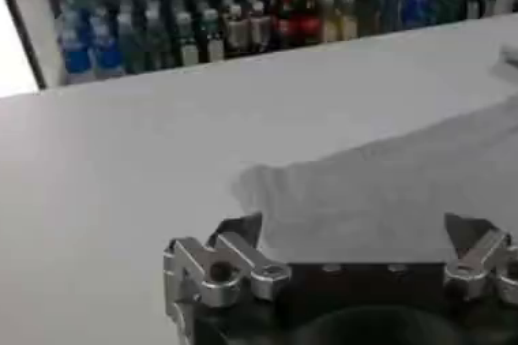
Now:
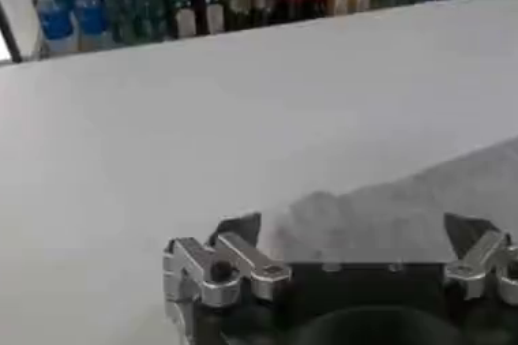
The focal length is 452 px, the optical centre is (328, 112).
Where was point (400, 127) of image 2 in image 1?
[329, 126]
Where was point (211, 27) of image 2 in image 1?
[213, 59]
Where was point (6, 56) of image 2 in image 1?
[30, 89]
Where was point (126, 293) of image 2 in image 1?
[131, 225]
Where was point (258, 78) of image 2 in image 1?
[231, 94]
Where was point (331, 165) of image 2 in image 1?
[276, 151]
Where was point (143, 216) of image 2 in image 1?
[144, 182]
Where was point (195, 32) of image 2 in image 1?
[199, 63]
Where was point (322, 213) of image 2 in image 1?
[264, 180]
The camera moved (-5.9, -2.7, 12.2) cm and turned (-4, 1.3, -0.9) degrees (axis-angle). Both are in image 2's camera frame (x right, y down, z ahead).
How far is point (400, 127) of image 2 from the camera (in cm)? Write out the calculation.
Same point in image 1: (329, 126)
Lens distortion: small
With the camera's turn undone = (329, 126) rotated by (4, -1.3, 0.9) degrees = (319, 94)
Shift in x = 319 - 400 = -81 px
Pixels from centre = 319 - 328 = -9 px
Depth = (focal length × move right - pixels from centre × move ahead) / shift = (452 × (-5.9) - (-9) × 12.2) / (-81) = (-2666.8 - (-109.8)) / (-81) = -2557 / (-81) = 31.6 cm
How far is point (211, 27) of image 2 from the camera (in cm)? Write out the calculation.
Same point in image 1: (213, 59)
Lens distortion: small
With the camera's turn undone = (213, 59) rotated by (4, -1.3, 0.9) degrees = (202, 24)
Shift in x = 202 - 211 = -9 px, too small to triangulate
Depth ≈ 117.2 cm
